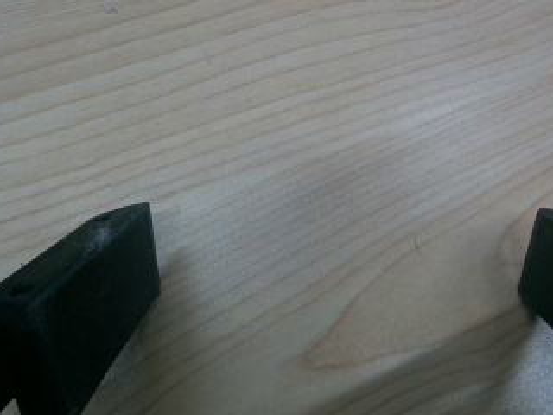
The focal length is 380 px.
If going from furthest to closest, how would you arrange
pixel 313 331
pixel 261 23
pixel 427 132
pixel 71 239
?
pixel 261 23 > pixel 427 132 > pixel 313 331 > pixel 71 239

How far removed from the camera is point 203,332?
95 millimetres

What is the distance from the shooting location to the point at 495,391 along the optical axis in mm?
84

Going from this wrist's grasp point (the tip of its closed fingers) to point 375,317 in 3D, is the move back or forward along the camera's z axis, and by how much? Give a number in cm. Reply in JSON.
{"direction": "back", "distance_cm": 1.9}

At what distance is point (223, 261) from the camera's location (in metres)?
0.102

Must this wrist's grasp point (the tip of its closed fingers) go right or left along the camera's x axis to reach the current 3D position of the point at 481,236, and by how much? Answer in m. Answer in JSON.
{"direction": "right", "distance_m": 0.039}

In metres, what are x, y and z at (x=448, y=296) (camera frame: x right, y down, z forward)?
(0.045, 0.023, 0.094)

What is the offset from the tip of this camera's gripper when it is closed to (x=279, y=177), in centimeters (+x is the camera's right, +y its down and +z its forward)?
(-1.7, -1.7, 0.0)

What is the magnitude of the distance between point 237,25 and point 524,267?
0.404 ft

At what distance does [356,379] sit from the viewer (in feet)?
0.288

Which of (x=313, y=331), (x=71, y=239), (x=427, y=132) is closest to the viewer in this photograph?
(x=71, y=239)

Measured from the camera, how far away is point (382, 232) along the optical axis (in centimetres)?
10.3

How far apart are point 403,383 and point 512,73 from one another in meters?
0.108

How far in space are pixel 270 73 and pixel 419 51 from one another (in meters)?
0.054

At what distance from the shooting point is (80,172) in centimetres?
11.7

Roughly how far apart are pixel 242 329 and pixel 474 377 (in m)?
0.057

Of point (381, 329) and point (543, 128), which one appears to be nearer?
point (381, 329)

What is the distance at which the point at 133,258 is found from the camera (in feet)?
0.260

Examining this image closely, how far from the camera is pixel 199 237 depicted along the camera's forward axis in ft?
0.347

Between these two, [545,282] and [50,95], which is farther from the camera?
[50,95]

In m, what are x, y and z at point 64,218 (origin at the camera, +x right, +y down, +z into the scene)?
(-0.060, 0.003, 0.111)

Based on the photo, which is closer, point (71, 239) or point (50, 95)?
point (71, 239)

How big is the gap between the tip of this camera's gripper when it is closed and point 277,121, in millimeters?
40

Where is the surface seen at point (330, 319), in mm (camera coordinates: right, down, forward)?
(14, 28, 94)

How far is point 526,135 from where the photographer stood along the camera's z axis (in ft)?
0.369

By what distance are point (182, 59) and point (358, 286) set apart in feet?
0.322
